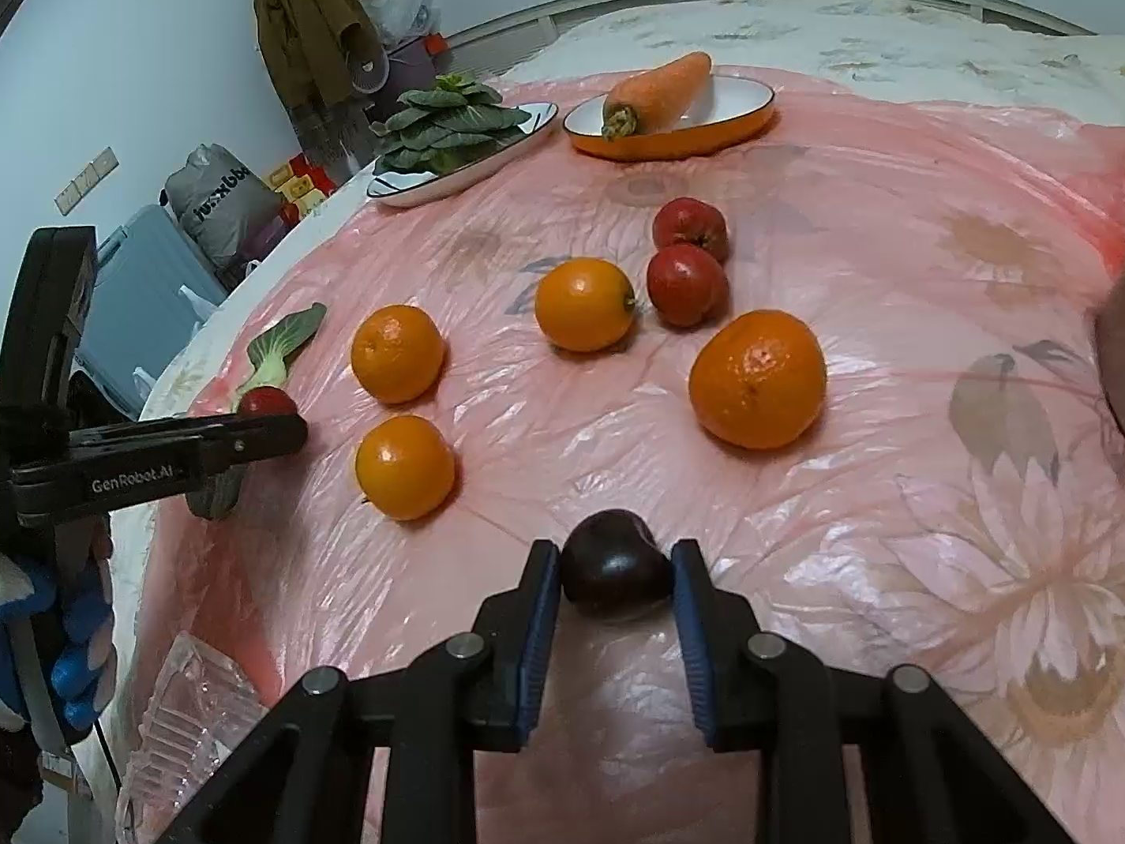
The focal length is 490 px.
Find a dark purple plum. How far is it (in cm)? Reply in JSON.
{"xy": [616, 565], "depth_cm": 10.8}
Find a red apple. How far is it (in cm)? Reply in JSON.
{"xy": [267, 399], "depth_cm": 18.3}
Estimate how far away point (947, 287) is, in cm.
16.7
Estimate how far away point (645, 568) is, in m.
0.108
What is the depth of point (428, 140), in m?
0.309
